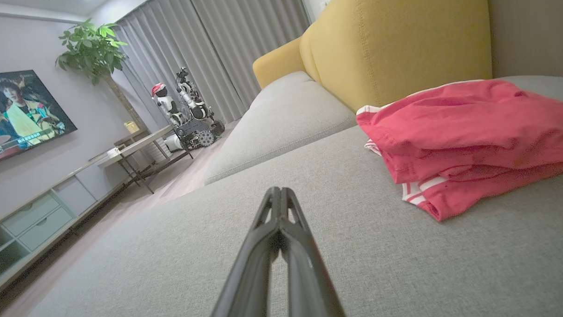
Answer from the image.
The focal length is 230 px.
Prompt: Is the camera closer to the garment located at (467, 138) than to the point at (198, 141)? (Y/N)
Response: Y

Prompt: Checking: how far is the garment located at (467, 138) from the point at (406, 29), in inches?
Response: 17.7 in

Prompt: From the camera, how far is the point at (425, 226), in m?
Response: 0.210 m

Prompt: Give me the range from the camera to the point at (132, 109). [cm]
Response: 320.8 cm

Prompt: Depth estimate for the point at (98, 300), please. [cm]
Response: 32.0 cm

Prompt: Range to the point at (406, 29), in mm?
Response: 529 mm

